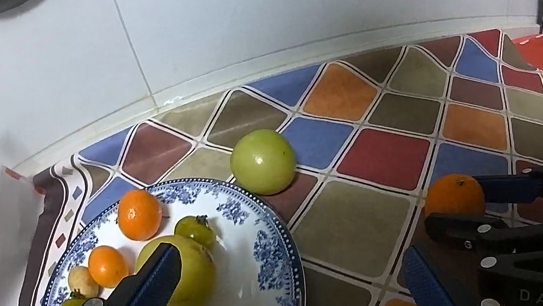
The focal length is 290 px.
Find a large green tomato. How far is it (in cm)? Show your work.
Position in the image: (263, 161)
Endpoints: (248, 133), (279, 192)
Span in the image = sqrt((279 - 248)**2 + (192 - 133)**2) = 67 px
Real span ~ 5.0 cm
Distance from the camera = focal length * real span / span in the image = 290 * 5.0 / 67 = 21.6 cm
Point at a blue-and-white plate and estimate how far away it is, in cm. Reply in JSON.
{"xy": [276, 270], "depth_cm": 16.3}
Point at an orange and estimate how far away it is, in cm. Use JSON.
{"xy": [455, 195], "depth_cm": 15.1}
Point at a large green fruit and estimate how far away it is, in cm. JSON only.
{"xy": [194, 279], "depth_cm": 14.1}
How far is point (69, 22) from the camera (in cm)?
20.8
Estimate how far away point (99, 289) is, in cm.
16.8
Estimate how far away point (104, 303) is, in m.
0.069
